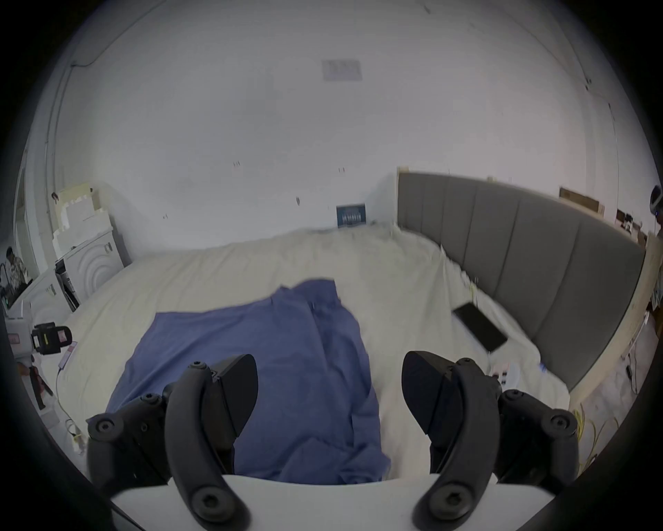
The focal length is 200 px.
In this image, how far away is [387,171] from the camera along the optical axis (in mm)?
1073

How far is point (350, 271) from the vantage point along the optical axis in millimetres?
635

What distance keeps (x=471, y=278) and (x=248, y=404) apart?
24.36 inches

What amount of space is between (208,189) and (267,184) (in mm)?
389

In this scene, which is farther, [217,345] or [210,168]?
[210,168]

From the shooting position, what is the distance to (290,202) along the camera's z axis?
1.108 m

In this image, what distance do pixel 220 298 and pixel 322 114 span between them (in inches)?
41.56

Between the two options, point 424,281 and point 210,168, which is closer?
point 424,281

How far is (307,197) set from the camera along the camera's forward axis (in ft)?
3.632

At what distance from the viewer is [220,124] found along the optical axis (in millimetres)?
836

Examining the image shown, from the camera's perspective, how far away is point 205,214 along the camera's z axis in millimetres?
1070

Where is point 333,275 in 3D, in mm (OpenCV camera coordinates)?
(5, 30, 624)

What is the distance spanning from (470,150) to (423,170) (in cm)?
45.7

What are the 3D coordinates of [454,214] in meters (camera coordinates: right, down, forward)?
(0.402, -0.168, 0.550)

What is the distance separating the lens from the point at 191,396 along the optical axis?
0.124ft

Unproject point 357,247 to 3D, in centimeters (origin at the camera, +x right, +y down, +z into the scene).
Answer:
(10.6, -7.5, 79.7)

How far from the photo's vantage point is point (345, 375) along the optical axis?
31.5 cm

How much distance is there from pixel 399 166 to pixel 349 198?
0.354 m

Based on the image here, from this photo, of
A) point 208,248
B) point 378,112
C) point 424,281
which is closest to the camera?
point 424,281

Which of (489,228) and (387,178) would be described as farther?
(387,178)

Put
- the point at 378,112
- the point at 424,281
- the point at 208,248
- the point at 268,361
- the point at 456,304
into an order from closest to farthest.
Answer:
the point at 268,361 < the point at 456,304 < the point at 424,281 < the point at 378,112 < the point at 208,248

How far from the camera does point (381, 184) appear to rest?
110.8 cm

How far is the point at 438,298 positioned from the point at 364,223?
0.826 m
